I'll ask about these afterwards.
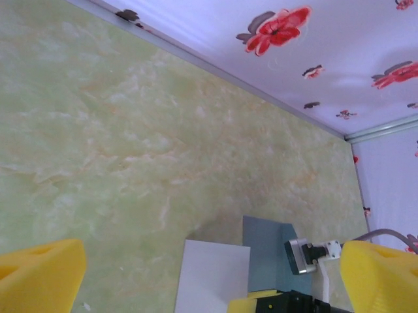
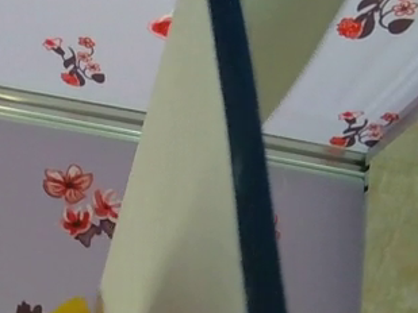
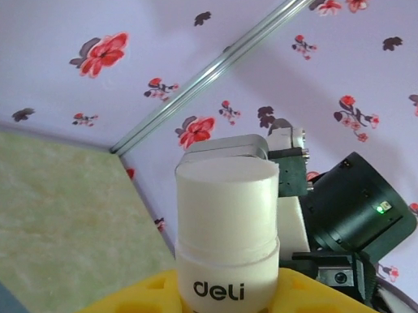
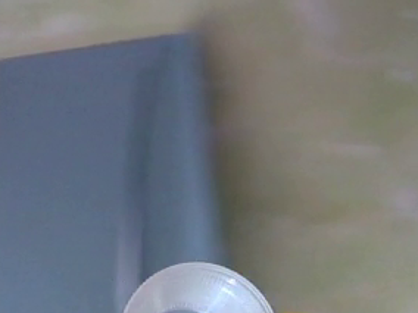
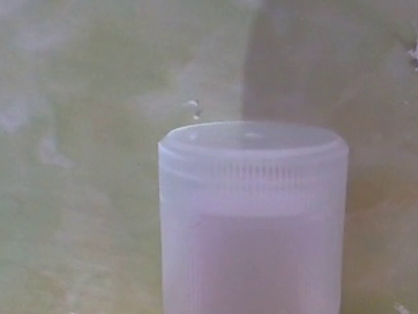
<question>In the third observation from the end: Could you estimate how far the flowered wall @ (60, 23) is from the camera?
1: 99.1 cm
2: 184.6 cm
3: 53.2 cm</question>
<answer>3</answer>
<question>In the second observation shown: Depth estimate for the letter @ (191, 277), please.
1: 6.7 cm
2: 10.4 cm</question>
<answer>1</answer>
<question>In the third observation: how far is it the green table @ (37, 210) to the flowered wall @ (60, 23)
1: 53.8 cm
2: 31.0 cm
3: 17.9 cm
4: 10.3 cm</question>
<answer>2</answer>
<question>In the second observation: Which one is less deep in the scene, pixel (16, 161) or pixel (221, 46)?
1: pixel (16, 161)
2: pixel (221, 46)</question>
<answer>2</answer>
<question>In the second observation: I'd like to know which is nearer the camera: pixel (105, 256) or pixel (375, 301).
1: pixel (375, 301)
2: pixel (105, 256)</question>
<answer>1</answer>
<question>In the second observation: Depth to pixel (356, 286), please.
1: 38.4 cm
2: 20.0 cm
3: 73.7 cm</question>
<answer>3</answer>
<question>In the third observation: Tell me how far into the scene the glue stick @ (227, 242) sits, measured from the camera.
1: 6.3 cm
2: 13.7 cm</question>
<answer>1</answer>
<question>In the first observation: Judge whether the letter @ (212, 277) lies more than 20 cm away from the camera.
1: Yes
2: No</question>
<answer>1</answer>
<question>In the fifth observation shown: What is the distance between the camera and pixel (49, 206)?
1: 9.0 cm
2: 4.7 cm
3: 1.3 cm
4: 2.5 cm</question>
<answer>1</answer>
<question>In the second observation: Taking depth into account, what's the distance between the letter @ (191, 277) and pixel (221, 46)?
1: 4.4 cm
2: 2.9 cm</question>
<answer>2</answer>
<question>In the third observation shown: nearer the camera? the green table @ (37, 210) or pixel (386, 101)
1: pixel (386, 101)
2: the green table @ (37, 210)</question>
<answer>2</answer>
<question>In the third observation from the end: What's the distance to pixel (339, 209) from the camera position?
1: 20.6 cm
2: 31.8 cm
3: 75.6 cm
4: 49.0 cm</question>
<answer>1</answer>
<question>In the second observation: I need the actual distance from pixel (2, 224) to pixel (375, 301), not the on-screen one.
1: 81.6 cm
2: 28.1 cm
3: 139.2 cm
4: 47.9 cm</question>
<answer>4</answer>
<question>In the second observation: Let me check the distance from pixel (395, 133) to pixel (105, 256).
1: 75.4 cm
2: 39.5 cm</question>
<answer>2</answer>
